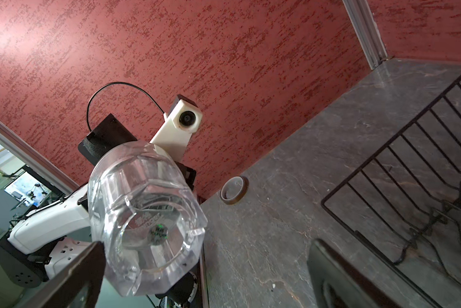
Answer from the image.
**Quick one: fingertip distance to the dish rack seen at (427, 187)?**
~0.437 metres

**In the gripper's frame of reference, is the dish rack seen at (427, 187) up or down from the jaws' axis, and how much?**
down 0.137 metres

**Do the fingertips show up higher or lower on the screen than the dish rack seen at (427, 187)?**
lower

